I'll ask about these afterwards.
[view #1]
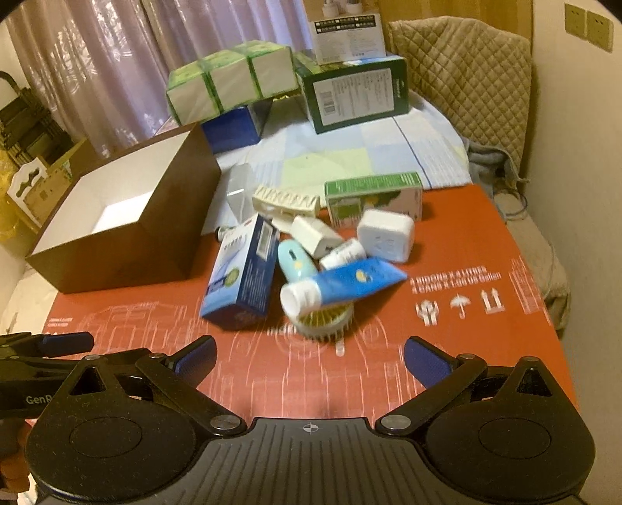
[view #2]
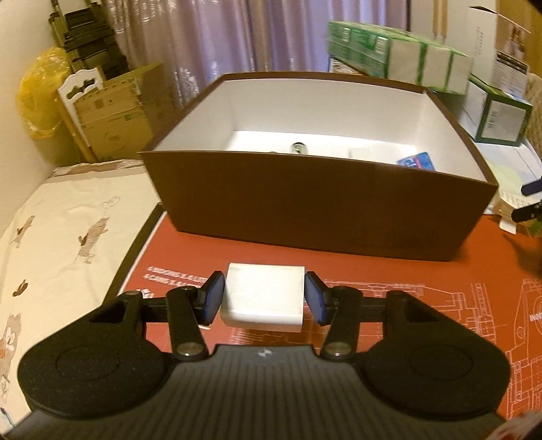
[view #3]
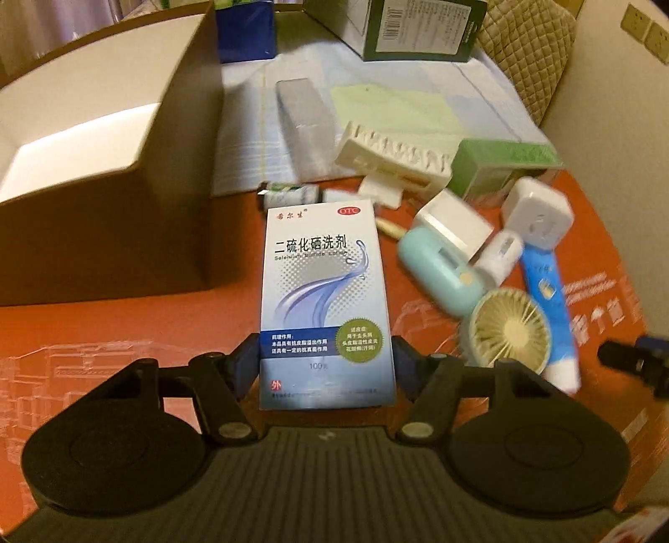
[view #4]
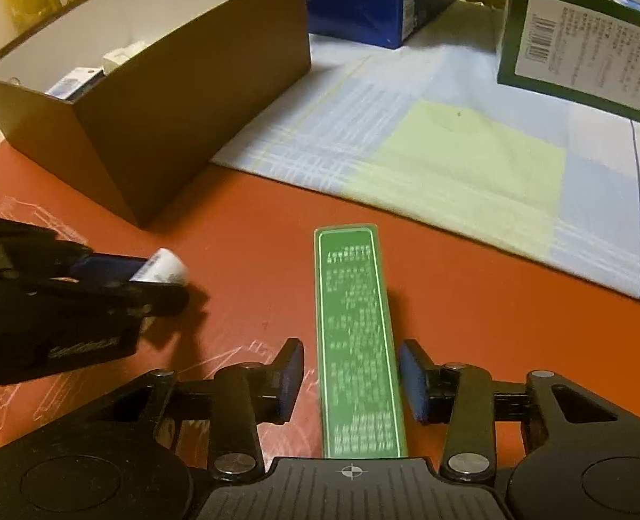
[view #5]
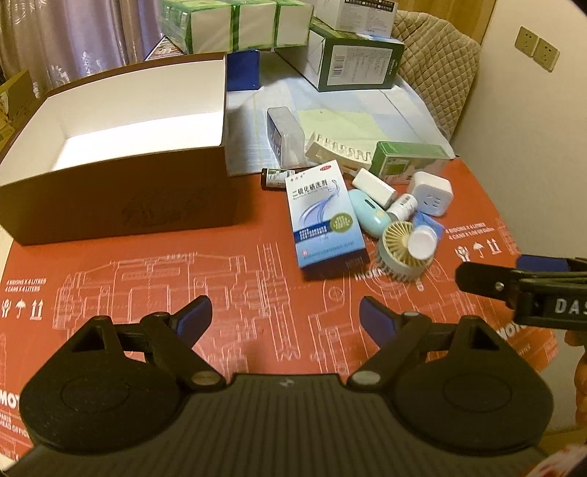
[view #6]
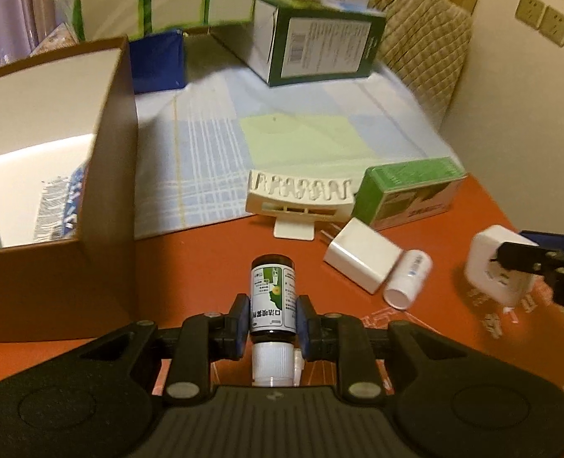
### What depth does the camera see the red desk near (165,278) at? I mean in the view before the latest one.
269mm from the camera.

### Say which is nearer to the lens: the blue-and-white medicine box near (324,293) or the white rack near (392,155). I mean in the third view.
The blue-and-white medicine box, it seems.

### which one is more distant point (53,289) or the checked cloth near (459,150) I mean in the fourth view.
The checked cloth near (459,150), I'd say.

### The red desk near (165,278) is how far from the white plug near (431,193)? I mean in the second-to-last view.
I'd say 339mm.

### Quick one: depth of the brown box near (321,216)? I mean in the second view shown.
About 228mm from the camera.

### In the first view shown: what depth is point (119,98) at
Point (119,98) sits about 1228mm away.

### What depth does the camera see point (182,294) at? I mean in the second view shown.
Roughly 96mm.

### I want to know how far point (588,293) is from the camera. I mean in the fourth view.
It's 215mm away.

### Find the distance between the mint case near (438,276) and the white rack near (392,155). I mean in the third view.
Estimated: 97mm.

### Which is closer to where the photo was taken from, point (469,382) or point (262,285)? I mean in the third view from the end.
point (469,382)

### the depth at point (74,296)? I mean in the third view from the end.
130mm, roughly.

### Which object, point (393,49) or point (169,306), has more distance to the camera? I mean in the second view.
Point (393,49) is farther.

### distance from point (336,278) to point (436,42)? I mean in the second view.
Around 525mm, point to point.

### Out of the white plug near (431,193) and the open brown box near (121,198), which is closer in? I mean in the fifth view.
The open brown box, I think.

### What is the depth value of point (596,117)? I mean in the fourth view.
About 317mm.

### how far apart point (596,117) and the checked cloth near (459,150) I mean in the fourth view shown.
Roughly 181mm in a straight line.

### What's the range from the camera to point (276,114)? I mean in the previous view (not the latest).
354mm.

